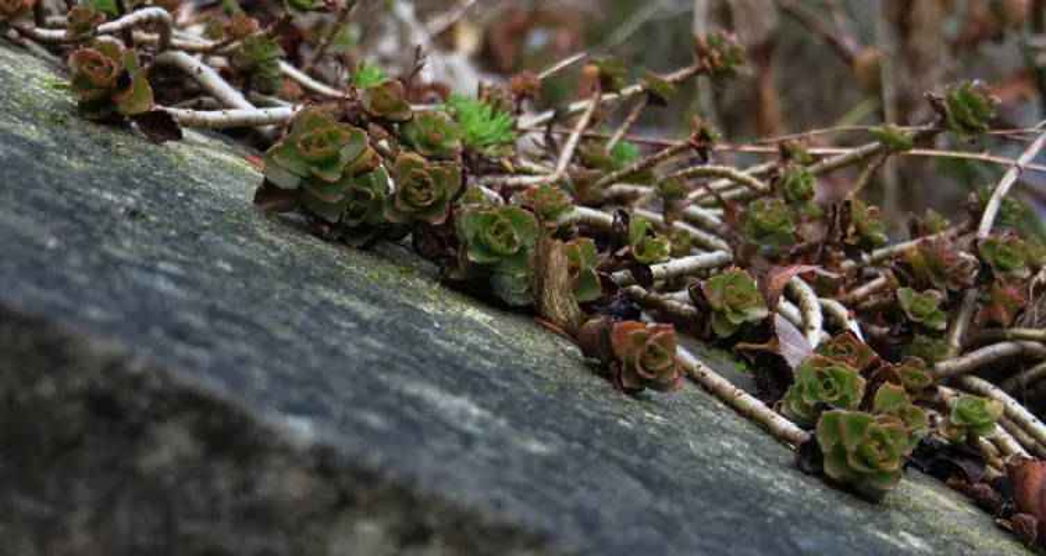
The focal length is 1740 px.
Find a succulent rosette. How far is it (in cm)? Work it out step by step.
Position in the image: (315, 152)
Endpoints: (266, 170), (366, 134)
Size in pixels = √((366 - 266)² + (170 - 134)²) = 106 px
Actual size ≈ 2.1 cm
Distance = focal length · actual size / size in pixels = 1740 · 2.1 / 106 = 34.5 cm
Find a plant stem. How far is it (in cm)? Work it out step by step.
Position in the image: (740, 399)
Endpoints: (676, 355), (803, 442)
Size in pixels = √((803 - 676)² + (442 - 355)²) = 154 px
Actual size ≈ 3.3 cm
Distance = focal length · actual size / size in pixels = 1740 · 3.3 / 154 = 37.3 cm
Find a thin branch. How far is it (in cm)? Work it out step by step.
Position in the image: (607, 97)
Endpoints: (519, 125), (703, 68)
Size in pixels = √((703 - 519)² + (125 - 68)²) = 193 px
Actual size ≈ 5.7 cm
Distance = focal length · actual size / size in pixels = 1740 · 5.7 / 193 = 51.4 cm
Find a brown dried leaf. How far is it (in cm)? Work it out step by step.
Position in the image: (555, 285)
Endpoints: (543, 234), (566, 331)
Size in pixels = √((566 - 543)² + (331 - 234)²) = 100 px
Actual size ≈ 2.1 cm
Distance = focal length · actual size / size in pixels = 1740 · 2.1 / 100 = 36.5 cm
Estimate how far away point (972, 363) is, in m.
0.43
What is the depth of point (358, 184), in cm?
35.8
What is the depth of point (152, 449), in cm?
24.5
